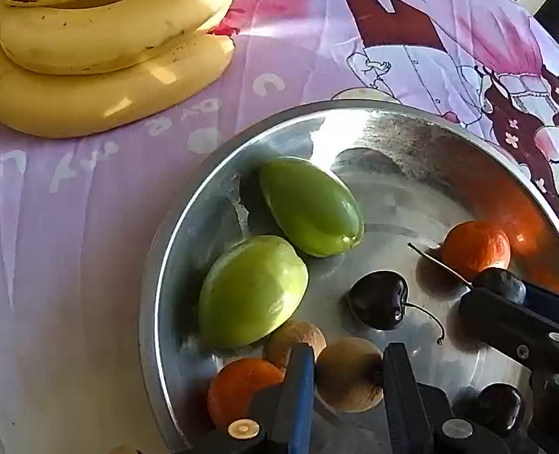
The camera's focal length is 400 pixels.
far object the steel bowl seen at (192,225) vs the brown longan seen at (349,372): the steel bowl
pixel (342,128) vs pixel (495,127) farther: pixel (495,127)
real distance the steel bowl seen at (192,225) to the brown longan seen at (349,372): 9 cm
